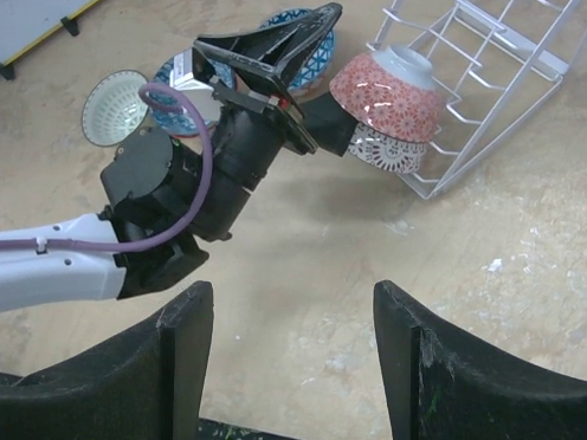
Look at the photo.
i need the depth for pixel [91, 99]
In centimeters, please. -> That's 66.3 centimetres.
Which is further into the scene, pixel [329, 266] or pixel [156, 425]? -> That would be pixel [329, 266].
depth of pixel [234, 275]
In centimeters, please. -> Depth: 56.9 centimetres.
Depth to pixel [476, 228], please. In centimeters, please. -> Somewhere near 48.9 centimetres.
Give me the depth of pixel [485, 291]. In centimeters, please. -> 46.7 centimetres from the camera.
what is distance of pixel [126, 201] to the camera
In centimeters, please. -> It's roughly 34.5 centimetres from the lens.
